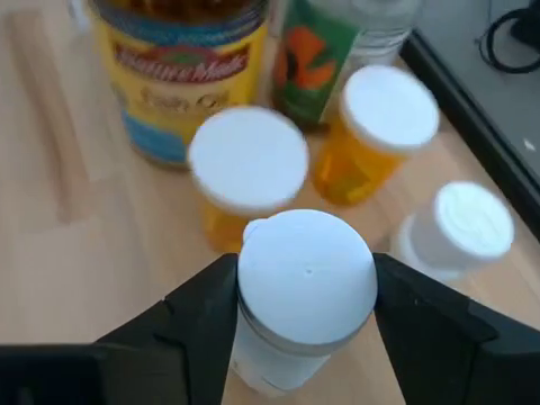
Compute the position of the red label relative to the camera in cm. Axis convention: x right, y down, z forward.
(-3.5, -5.2, 13.4)
Tell me the x, y and z of the small white bottle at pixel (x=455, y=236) as seen from the camera, in cm, with x right, y down, z forward.
(6.7, 1.2, 13.5)
